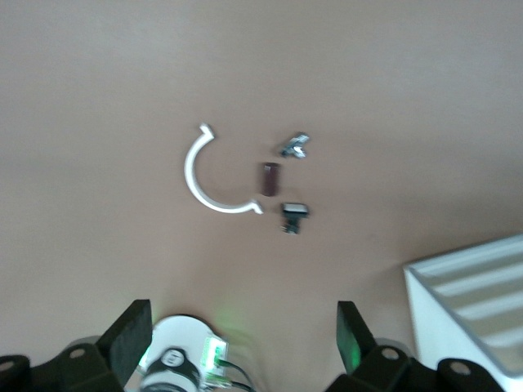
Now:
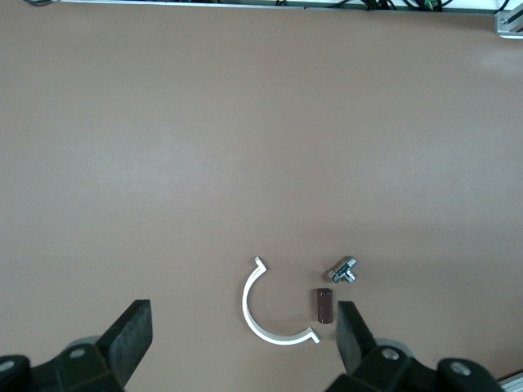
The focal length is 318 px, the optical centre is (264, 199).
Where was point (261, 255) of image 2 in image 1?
[209, 122]
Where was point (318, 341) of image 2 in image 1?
[260, 213]
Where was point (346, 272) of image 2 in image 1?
[297, 148]
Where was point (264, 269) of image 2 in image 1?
[211, 137]
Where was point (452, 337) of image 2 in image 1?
[388, 222]
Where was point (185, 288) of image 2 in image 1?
[128, 147]
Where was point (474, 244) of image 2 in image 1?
[434, 135]
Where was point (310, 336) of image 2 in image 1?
[252, 207]
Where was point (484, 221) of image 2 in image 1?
[451, 112]
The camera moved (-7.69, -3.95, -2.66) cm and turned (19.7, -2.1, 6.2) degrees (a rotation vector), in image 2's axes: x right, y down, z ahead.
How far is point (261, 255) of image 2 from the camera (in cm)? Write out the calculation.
Same point in image 1: (209, 122)
Lens distortion: small
Without the rotation = (209, 122) rotated by (-19.7, 2.1, -6.2) degrees = (220, 238)
Disparity in x = 220 − 261 = -41 px
Pixels from centre = 220 − 264 = -44 px
Depth = (focal length × move right − pixels from centre × move ahead) / disparity = (318 × (-7.69) − (-44) × (-2.66)) / (-41) = (-2445.42 − 117.04) / (-41) = -2562.46 / (-41) = 62.5 cm
